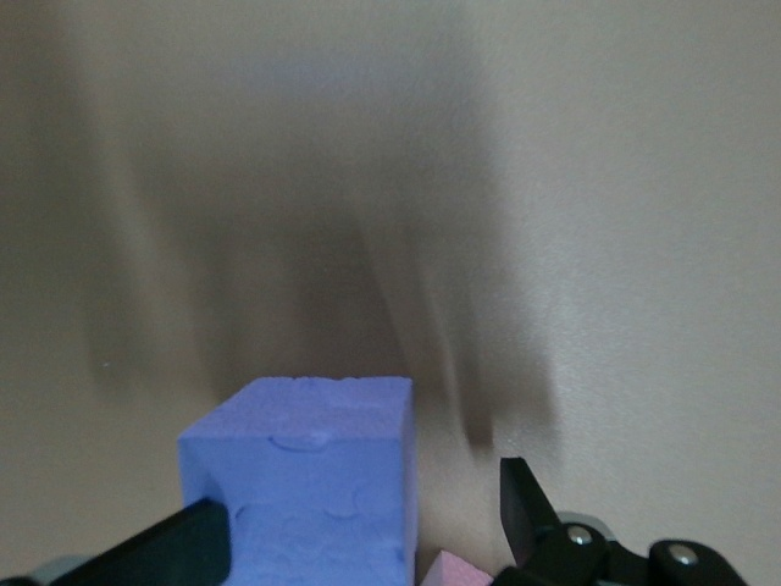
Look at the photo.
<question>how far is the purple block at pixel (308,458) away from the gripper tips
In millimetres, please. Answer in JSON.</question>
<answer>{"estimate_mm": 53}</answer>
